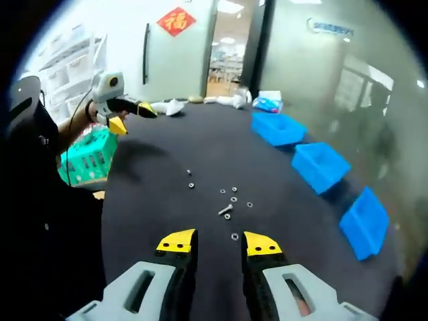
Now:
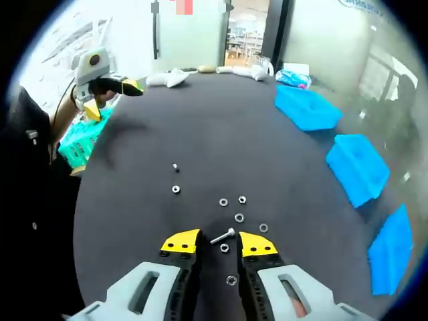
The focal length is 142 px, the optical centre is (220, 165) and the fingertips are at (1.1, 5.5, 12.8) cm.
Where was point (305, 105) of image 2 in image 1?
[274, 127]
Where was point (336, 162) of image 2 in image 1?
[299, 166]
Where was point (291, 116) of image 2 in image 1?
[264, 135]
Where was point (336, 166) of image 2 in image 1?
[300, 168]
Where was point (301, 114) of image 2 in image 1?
[272, 133]
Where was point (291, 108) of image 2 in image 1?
[263, 130]
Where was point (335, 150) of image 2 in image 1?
[297, 157]
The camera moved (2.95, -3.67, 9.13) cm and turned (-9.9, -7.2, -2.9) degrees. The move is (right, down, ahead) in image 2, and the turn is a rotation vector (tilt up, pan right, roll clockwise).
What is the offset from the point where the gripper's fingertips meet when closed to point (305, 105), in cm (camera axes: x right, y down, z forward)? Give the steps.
In image 1: (274, 127)
Lens distortion: too large to triangulate
Estimated depth: about 22.4 cm
Right of the camera: about 16.5 cm
Down from the camera: about -11.6 cm
Offset = (right, down, depth) - fingertips = (16.5, -11.6, 22.4) - (1.1, 5.5, 12.8) = (15.4, -17.1, 9.6) cm
Between the fingers? no
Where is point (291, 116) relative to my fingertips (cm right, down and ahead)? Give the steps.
In image 1: (264, 135)
Lens distortion: too large to triangulate
Estimated depth: about 27.1 cm
Right of the camera: about 15.5 cm
Down from the camera: about -10.8 cm
Offset = (right, down, depth) - fingertips = (15.5, -10.8, 27.1) - (1.1, 5.5, 12.8) = (14.4, -16.3, 14.3) cm
Between the fingers? no
